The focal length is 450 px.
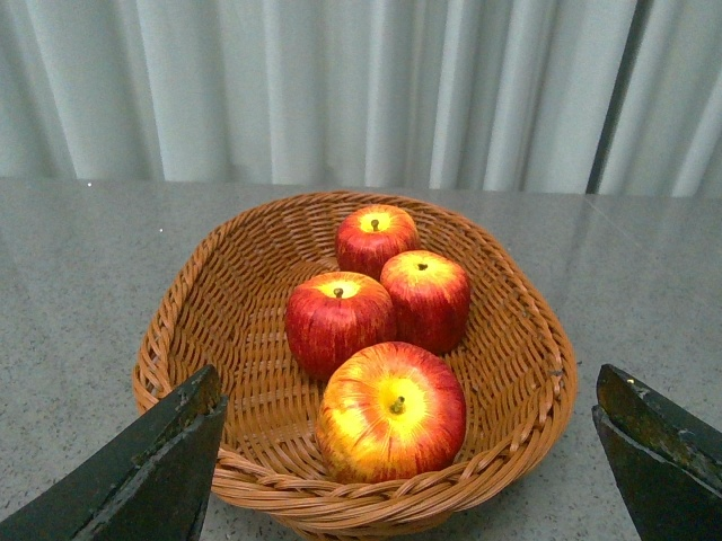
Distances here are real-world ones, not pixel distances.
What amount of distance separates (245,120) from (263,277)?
0.370 m

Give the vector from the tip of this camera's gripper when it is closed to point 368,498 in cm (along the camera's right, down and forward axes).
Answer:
(-0.6, 6.1, 6.5)

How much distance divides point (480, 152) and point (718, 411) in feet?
1.576

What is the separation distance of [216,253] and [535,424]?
0.848ft

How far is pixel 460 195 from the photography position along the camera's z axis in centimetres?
66.6

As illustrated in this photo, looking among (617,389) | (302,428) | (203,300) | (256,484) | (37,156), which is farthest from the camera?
(37,156)

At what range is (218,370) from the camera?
0.310 feet

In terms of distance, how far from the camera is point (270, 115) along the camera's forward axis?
2.088ft

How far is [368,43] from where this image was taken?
23.56 inches

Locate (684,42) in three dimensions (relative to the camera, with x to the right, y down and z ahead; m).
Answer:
(0.434, -0.315, 0.598)

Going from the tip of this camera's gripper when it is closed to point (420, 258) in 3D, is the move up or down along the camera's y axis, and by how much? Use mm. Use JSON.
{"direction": "up", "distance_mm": 35}

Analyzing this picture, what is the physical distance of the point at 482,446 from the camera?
0.250 m

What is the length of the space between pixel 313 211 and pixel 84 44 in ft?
1.444

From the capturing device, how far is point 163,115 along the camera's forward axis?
63.1 centimetres

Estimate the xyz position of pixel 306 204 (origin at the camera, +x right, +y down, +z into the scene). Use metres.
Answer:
(-0.053, -0.071, 0.441)

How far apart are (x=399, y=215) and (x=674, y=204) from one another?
518 millimetres

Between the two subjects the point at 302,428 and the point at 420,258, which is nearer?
the point at 302,428

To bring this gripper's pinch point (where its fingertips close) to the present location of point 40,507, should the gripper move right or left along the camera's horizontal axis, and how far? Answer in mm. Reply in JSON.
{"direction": "left", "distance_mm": 53}

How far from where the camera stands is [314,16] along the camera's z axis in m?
0.589

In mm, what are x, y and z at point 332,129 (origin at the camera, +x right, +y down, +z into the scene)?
(-42, -224, 678)

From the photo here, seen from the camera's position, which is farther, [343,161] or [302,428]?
[343,161]

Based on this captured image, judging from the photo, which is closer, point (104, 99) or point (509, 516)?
point (509, 516)

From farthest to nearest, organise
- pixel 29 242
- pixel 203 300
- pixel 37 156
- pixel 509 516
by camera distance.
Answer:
1. pixel 37 156
2. pixel 29 242
3. pixel 203 300
4. pixel 509 516

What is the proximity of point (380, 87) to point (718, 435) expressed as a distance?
61.3 centimetres

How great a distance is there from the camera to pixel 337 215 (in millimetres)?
447

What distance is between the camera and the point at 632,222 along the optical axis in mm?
591

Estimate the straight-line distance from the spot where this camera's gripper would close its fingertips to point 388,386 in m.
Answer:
0.109
